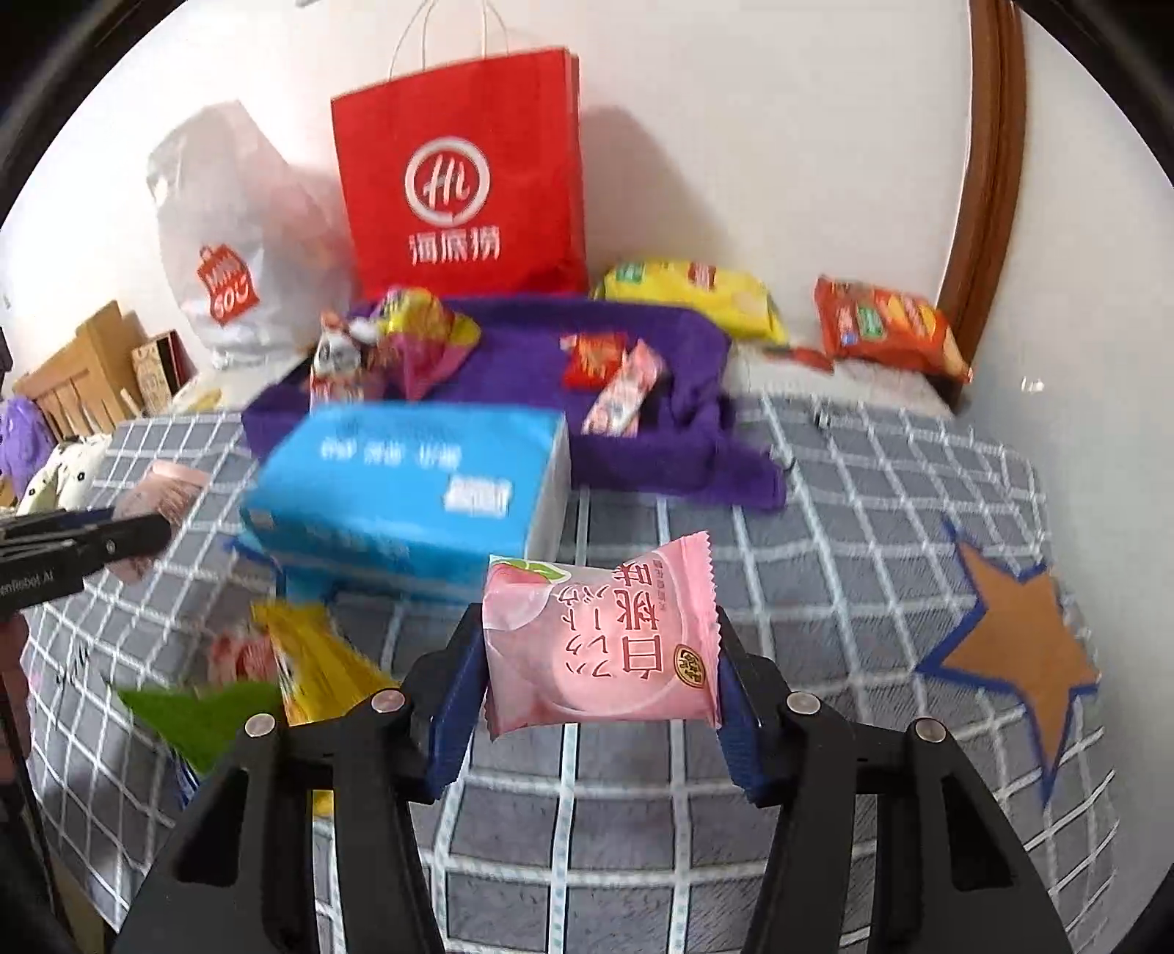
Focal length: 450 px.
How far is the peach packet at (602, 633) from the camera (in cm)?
10.8
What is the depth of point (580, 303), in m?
0.378
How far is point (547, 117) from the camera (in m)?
0.263
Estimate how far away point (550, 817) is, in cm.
13.5
